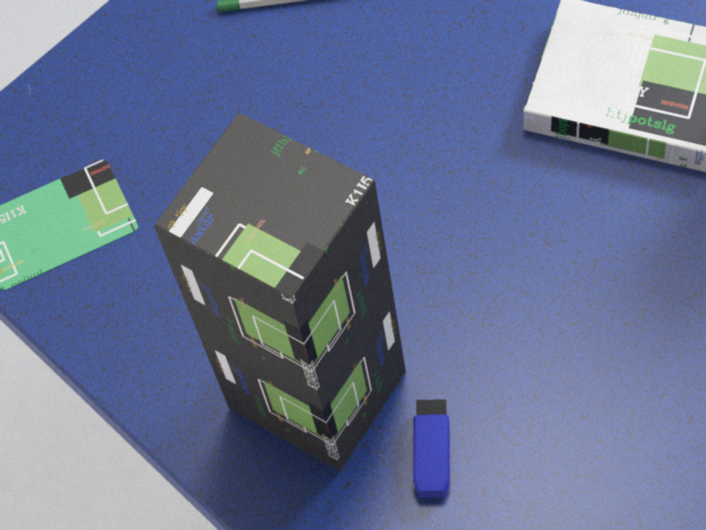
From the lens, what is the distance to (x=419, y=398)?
2.963ft

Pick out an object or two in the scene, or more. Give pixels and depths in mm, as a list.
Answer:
- card (61, 223): 975 mm
- box (287, 287): 708 mm

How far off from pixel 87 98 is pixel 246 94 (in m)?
0.097

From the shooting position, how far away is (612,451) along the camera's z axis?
879 millimetres

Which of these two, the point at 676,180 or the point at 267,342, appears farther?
the point at 676,180

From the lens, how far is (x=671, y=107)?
0.948 m

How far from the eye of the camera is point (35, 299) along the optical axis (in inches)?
37.54

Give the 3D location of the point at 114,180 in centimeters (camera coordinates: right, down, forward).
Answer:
(-14.0, -5.0, 98.5)

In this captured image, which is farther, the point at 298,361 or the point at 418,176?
the point at 418,176

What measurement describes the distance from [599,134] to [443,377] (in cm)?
16.9

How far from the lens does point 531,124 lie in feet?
3.173

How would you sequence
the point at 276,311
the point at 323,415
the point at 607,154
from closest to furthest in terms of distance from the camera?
the point at 276,311 → the point at 323,415 → the point at 607,154

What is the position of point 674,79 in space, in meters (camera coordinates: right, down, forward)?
(0.184, -0.106, 0.956)

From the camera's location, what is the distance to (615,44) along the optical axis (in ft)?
3.186

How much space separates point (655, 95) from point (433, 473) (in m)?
0.257

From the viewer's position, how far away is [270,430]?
0.900 metres

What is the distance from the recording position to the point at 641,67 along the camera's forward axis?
0.962 metres

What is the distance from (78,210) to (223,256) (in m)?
0.281
